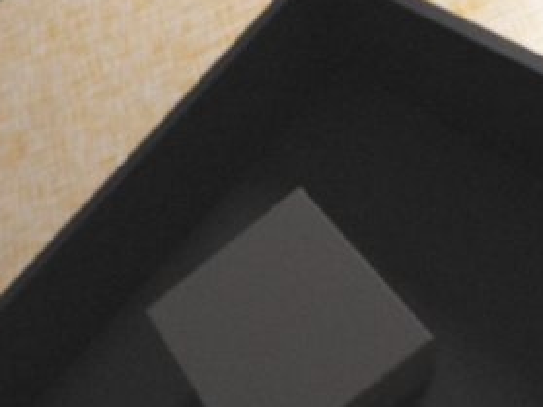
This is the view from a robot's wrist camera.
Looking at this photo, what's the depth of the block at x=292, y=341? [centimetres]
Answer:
13.5
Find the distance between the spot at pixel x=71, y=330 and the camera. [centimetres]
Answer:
20.9
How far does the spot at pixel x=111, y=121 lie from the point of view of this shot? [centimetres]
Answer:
28.2
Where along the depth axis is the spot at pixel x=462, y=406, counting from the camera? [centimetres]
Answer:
16.7
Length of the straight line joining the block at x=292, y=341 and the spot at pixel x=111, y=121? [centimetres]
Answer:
18.7
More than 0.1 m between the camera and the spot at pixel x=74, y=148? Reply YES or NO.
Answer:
YES
